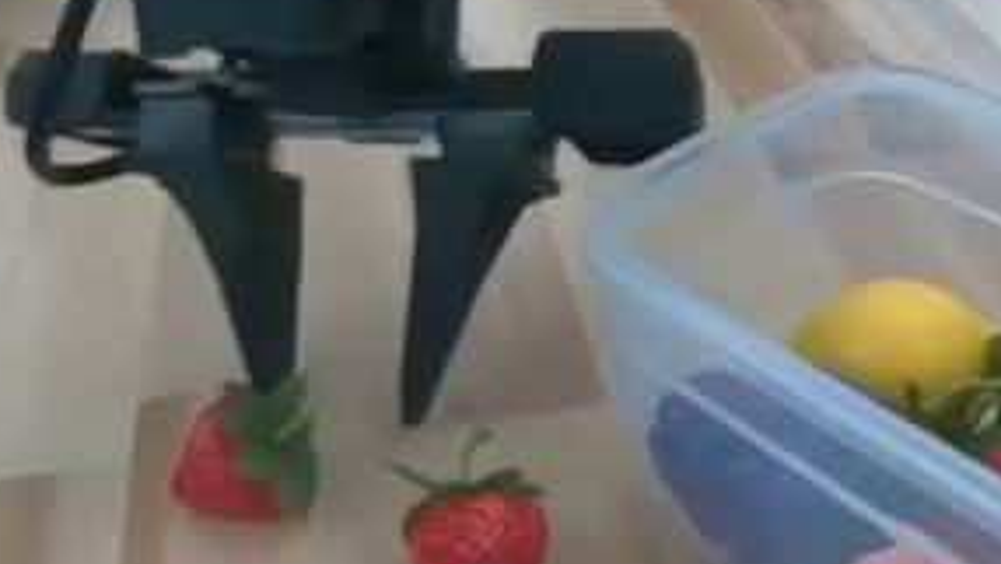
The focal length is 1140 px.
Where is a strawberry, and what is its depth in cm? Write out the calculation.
Pixel: (477, 527)
Edges: (409, 539), (542, 510)
Size in pixels = √((542 − 409)² + (539 − 510)²) = 136 px
Actual size ≈ 3.3 cm
Depth = focal length × actual size ÷ size in pixels = 1140 × 3.3 ÷ 136 = 27.7 cm
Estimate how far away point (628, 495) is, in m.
0.30
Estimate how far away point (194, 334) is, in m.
0.35
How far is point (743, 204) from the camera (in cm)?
28.0
